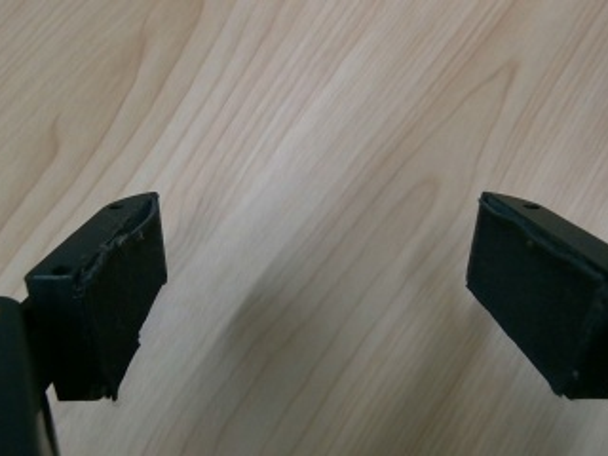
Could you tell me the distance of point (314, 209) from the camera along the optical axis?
12.7cm

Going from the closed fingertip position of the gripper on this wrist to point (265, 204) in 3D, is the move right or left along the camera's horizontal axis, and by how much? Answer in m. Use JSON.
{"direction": "left", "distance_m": 0.018}

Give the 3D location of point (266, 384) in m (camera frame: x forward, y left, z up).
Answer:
(0.111, 0.010, -0.043)

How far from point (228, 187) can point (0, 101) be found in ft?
0.36

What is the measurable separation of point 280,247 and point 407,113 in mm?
60

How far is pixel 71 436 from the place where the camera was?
113 mm

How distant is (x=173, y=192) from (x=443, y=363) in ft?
0.32

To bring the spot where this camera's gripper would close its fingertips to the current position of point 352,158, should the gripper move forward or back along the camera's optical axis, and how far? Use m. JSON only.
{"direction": "forward", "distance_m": 0.018}

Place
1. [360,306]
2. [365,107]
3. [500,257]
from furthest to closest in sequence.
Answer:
[365,107] > [360,306] > [500,257]

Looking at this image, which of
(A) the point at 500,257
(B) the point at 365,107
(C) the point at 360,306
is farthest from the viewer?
(B) the point at 365,107

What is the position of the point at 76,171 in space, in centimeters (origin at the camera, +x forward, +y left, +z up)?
(14.4, 8.2, 2.0)

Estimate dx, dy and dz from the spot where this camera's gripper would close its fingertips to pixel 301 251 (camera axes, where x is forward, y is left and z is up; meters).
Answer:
(0.010, 0.007, -0.001)

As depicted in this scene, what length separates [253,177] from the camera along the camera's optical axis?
133 mm

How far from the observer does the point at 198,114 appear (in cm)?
14.5

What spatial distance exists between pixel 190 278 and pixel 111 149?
2.36 inches

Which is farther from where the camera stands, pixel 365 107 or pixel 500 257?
pixel 365 107

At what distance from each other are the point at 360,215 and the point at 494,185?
1.57 inches

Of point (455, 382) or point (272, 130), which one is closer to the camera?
point (455, 382)

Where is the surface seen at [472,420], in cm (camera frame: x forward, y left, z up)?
(10.2, -4.1, -4.7)

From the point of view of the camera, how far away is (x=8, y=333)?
60 millimetres

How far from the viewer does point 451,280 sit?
11.4 centimetres

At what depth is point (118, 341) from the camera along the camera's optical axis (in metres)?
0.07

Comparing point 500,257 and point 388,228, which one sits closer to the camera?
point 500,257

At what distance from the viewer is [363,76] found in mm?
140

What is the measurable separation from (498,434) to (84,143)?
0.521 ft

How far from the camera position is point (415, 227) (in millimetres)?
121

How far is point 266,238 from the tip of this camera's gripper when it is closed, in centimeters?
2.2
